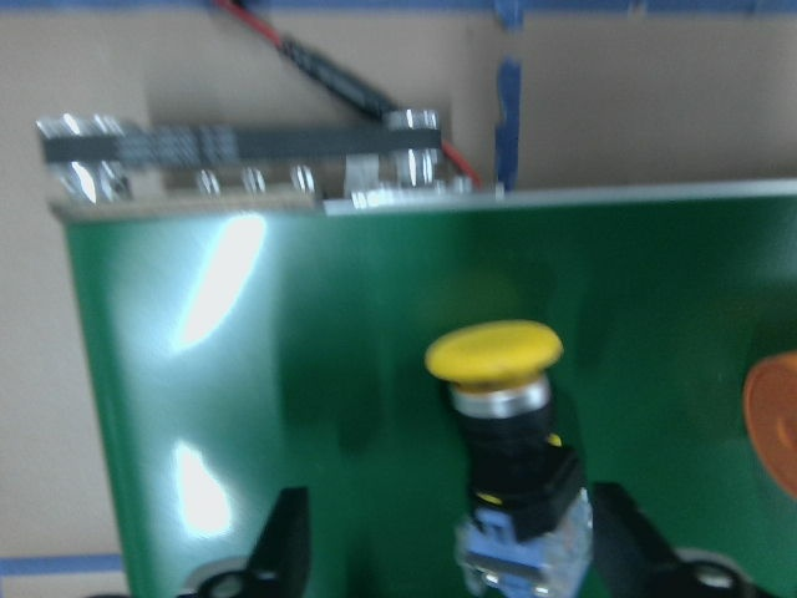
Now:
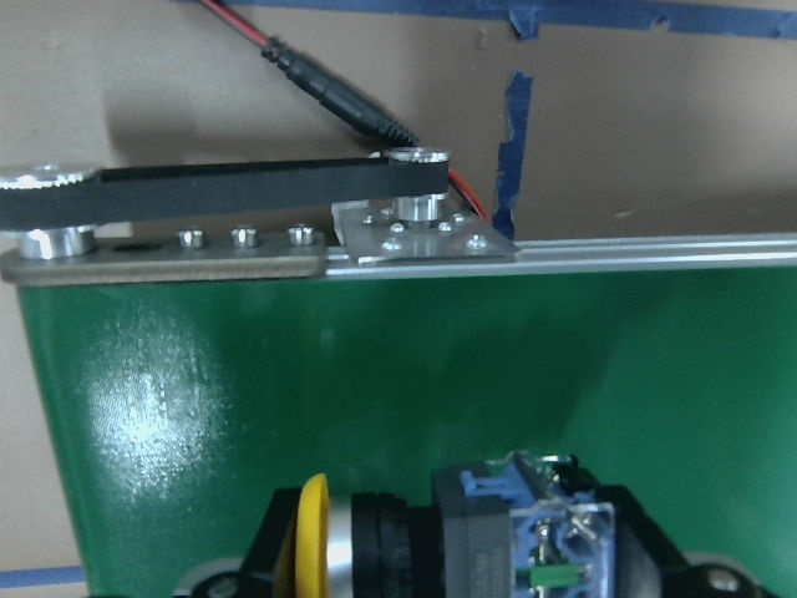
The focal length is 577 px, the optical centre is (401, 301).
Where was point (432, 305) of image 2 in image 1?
[423, 240]
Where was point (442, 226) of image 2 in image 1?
[436, 184]
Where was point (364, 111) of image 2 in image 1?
[366, 94]
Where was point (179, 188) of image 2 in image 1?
[200, 139]
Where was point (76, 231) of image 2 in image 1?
[114, 176]
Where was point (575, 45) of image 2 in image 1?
[559, 33]
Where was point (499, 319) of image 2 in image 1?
[486, 253]
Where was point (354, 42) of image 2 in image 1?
[358, 38]
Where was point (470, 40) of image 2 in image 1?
[461, 32]
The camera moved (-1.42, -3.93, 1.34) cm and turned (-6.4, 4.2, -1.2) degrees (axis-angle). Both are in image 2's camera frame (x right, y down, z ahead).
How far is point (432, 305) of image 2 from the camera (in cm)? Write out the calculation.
In image 1: (423, 240)
Lens distortion: small
Corrected for the turn = (423, 240) rotated by (6.4, -4.2, 1.2) degrees = (383, 174)
Parallax in y = 174 - 305 = -131 px
Pixels from centre = 174 - 301 = -127 px
Depth = (focal length · move down - pixels from centre · move ahead) / parallax = (577 · (-3.93) - (-127) · 1.34) / (-131) = (-2267.61 - (-170.18)) / (-131) = -2097.43 / (-131) = 16.0 cm
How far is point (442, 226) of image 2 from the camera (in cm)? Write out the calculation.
In image 1: (436, 184)
Lens distortion: small
Corrected for the turn = (436, 184) rotated by (6.4, -4.2, 1.2) degrees = (397, 116)
Parallax in y = 116 - 226 = -110 px
Pixels from centre = 116 - 301 = -185 px
Depth = (focal length · move down - pixels from centre · move ahead) / parallax = (577 · (-3.93) - (-185) · 1.34) / (-110) = (-2267.61 - (-247.9)) / (-110) = -2019.71 / (-110) = 18.4 cm
